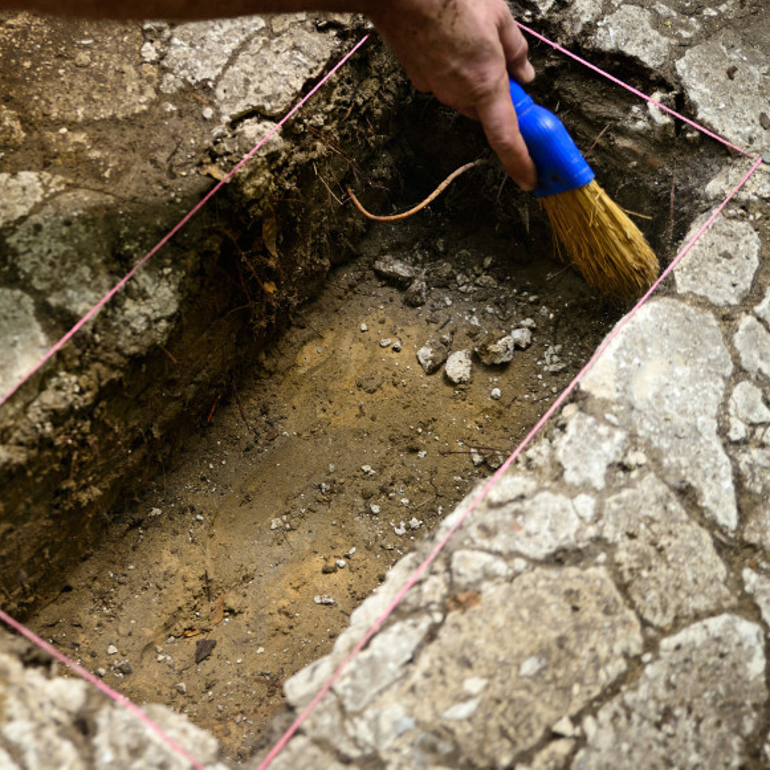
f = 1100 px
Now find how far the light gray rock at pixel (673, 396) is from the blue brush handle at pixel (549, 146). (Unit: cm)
about 22.0 centimetres
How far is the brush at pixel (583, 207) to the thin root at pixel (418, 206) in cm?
about 15.6 centimetres
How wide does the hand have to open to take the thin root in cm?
about 0.5 centimetres
